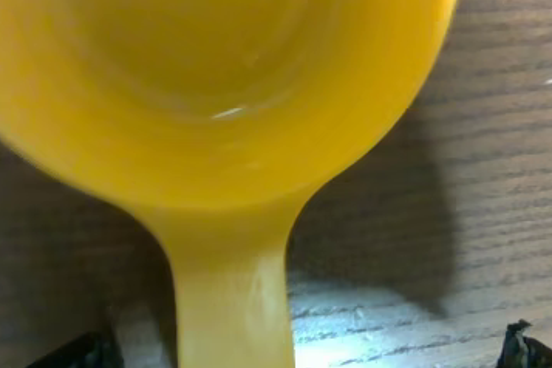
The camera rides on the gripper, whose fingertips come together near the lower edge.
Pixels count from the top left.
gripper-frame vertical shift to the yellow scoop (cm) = 5.6 up
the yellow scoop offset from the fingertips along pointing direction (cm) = 1.8
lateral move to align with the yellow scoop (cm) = 2.0 to the left
